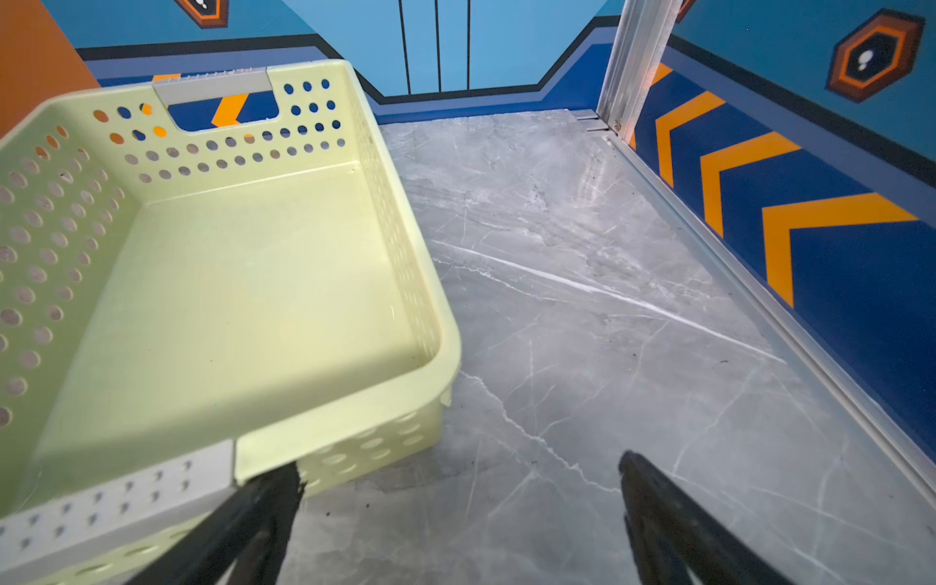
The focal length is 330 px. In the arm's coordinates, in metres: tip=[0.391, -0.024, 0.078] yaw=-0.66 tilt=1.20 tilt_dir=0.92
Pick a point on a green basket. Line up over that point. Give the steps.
Green basket: pixel (203, 151)
Spot straight below the gripper: (461, 519)
Offset right in the image ~ -0.200 m
Offset up in the image ~ 0.213 m
Image right, in the arm's axes = (cos(yaw), sin(yaw)) = (cos(-0.66), sin(-0.66)) = (0.790, -0.613)
Image up, in the arm's axes = (-sin(yaw), cos(yaw)) = (0.613, 0.790)
Move = offset right * image right + offset up * image up = -0.200 * (0.790, -0.613) + 0.213 * (0.613, 0.790) = (-0.027, 0.291) m
Goal = tip + move = (0.391, -0.024) + (-0.027, 0.291) = (0.364, 0.267) m
Distance to move = sqrt((-0.027)**2 + 0.291**2) = 0.292 m
Lined up to begin with (within 0.02 m)? 0.292 >= 0.02, so no
